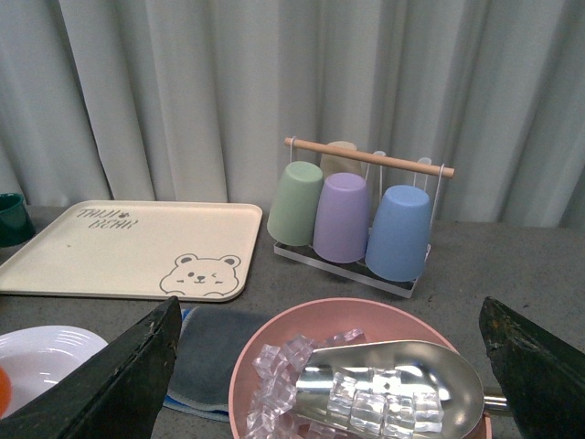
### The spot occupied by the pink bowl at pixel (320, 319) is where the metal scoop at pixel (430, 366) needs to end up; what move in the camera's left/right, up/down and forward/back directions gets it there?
left: 8.5 centimetres / up: 1.9 centimetres / forward: 7.5 centimetres

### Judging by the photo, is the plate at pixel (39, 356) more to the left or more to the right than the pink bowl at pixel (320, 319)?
left

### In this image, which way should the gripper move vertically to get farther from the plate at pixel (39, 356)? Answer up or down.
up

